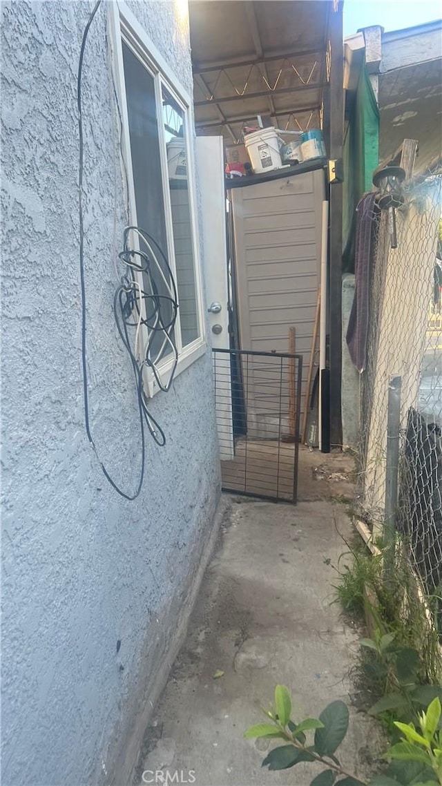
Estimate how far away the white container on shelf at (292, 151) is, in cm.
422.7
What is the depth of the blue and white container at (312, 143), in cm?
408.2
